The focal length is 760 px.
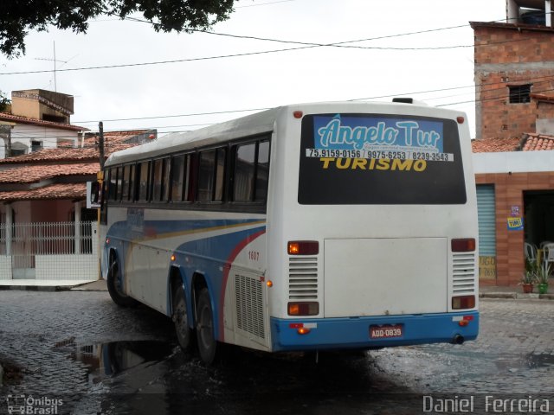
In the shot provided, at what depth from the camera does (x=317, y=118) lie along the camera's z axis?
7812 mm

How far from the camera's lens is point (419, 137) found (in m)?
8.17

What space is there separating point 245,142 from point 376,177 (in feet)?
5.26

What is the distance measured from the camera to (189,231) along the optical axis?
33.8 feet

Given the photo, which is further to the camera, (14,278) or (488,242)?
(14,278)

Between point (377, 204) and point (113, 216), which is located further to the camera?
point (113, 216)

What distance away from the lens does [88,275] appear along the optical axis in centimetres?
2625

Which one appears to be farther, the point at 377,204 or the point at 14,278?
the point at 14,278

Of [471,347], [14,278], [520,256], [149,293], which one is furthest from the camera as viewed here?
[14,278]

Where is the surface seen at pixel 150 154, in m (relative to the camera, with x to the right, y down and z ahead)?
(-2.13, -0.89, 12.77)

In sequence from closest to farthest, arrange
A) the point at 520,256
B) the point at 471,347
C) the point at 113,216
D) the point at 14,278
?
the point at 471,347 → the point at 113,216 → the point at 520,256 → the point at 14,278

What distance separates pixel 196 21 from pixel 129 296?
21.3 feet

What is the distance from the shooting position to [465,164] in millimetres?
8430

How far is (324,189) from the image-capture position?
781cm

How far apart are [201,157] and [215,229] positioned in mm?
1268

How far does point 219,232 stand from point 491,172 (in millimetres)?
13606

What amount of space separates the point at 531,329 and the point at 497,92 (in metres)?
25.4

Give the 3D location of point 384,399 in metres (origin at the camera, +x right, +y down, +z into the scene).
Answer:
(1.11, 1.99, 7.85)

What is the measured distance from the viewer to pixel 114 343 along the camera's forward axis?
11938 millimetres

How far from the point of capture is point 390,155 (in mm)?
8047

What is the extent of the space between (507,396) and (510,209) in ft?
45.1

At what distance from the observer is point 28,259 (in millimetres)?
27672

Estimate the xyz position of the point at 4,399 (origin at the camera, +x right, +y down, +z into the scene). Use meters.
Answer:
(-2.94, 2.07, 8.23)
